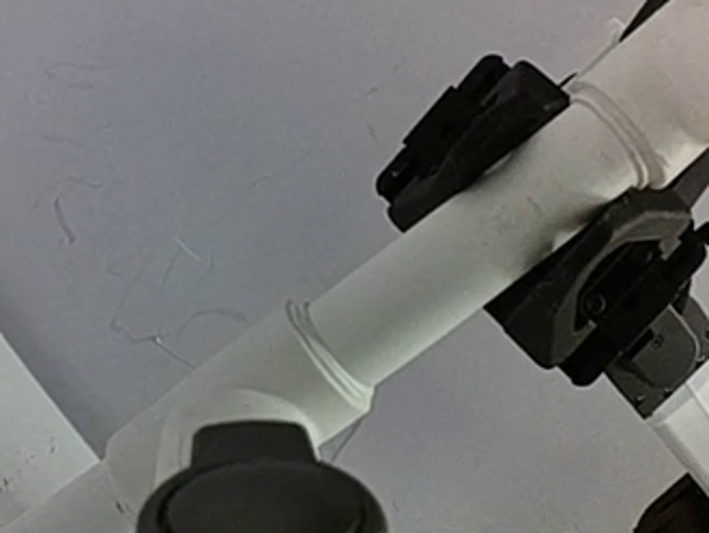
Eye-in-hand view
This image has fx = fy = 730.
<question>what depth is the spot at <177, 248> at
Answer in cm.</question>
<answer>64.3 cm</answer>
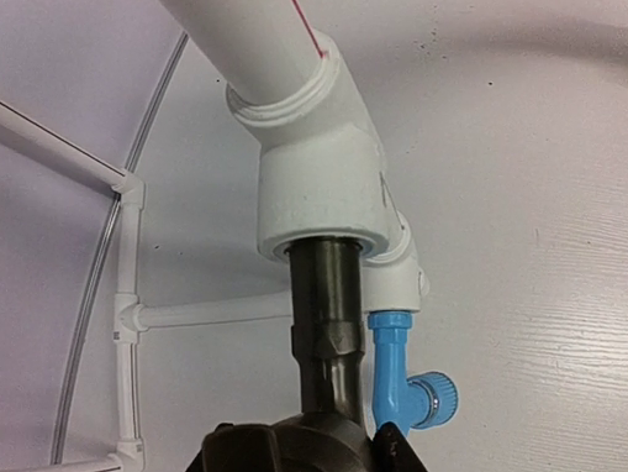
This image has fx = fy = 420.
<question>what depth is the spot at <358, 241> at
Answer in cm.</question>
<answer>11.4 cm</answer>
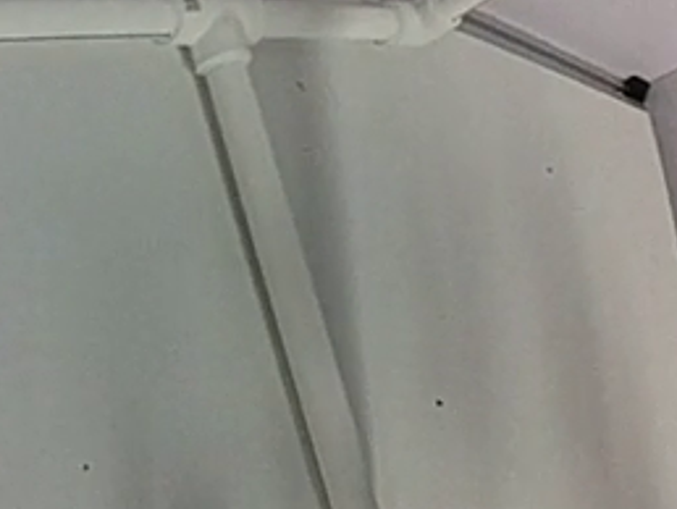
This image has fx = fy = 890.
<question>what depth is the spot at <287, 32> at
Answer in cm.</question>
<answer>56.2 cm</answer>
